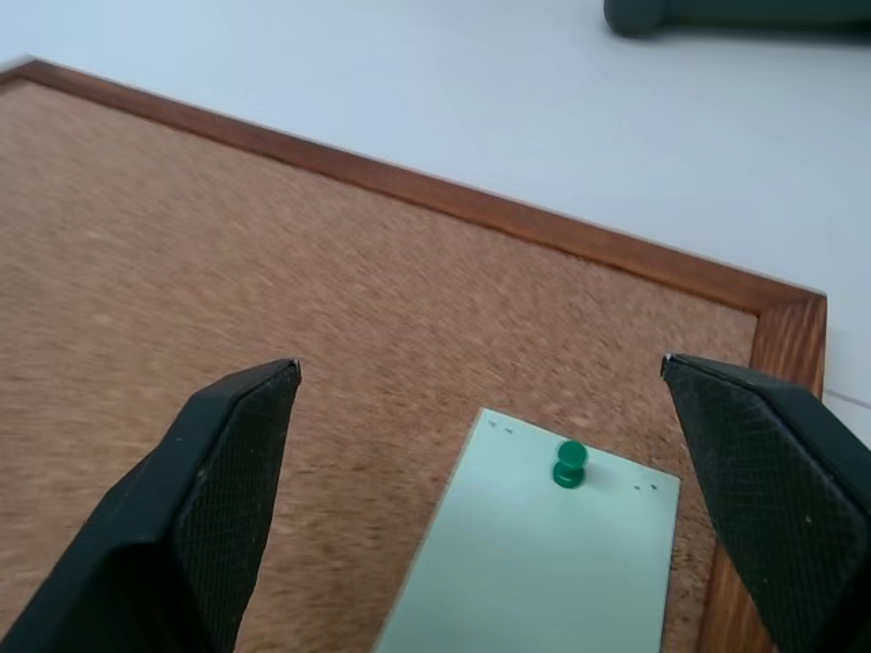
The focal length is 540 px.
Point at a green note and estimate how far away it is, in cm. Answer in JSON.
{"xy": [545, 544], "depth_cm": 11.6}
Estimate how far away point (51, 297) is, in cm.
16.6
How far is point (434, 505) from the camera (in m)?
0.12
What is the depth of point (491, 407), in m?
0.14
